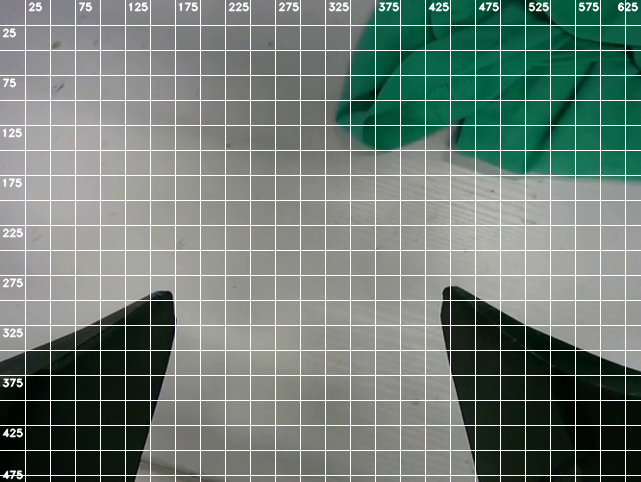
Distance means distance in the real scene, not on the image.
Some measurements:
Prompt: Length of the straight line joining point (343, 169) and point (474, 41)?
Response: 9.3 cm.

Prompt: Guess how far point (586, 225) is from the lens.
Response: 23.9 cm.

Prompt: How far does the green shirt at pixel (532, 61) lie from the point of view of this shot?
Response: 23.3 cm.

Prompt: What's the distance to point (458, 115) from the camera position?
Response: 23.9 cm.

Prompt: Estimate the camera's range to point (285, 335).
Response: 24.6 cm.

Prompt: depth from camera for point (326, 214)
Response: 25.0 cm.

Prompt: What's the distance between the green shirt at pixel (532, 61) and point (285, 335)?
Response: 19.0 cm.

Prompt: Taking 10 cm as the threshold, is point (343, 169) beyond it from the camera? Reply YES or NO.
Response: YES.

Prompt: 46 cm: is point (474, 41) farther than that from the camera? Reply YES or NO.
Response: NO.

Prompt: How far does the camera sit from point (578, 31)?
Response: 22.6 cm.

